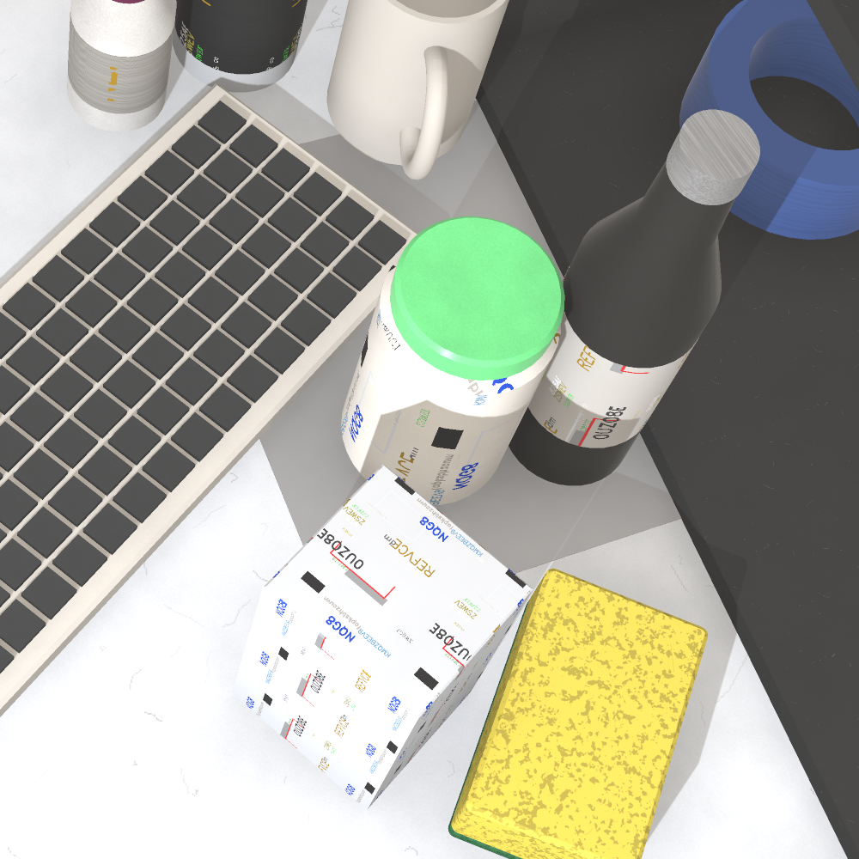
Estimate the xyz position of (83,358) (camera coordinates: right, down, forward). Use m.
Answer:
(-0.150, -0.031, 0.899)

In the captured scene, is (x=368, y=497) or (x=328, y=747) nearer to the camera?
(x=368, y=497)

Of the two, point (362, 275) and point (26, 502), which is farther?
point (362, 275)

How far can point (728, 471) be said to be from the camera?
93.9 cm

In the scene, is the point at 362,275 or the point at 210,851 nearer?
the point at 210,851

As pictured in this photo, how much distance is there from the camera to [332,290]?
937mm

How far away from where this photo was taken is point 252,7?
0.94 m

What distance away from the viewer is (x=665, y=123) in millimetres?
1018

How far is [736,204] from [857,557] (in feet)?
0.60

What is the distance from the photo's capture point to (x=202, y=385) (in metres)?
0.90

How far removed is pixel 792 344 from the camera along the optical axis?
97.5 cm

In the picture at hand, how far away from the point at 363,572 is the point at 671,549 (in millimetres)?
211

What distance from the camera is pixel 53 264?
0.92 metres

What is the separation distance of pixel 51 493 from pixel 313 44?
278 mm

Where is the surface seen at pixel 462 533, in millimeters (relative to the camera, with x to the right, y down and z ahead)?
(12, 39, 781)

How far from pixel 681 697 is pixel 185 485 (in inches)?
8.93

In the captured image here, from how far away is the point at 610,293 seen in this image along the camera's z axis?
0.81 meters
